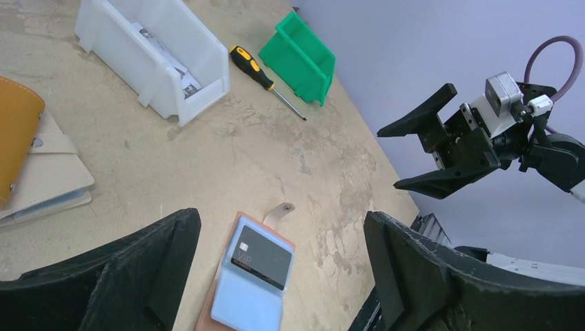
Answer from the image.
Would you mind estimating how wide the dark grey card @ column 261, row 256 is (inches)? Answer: 2.0in
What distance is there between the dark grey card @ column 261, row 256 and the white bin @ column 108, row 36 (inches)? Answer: 12.7in
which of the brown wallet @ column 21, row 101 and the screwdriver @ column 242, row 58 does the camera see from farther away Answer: The screwdriver
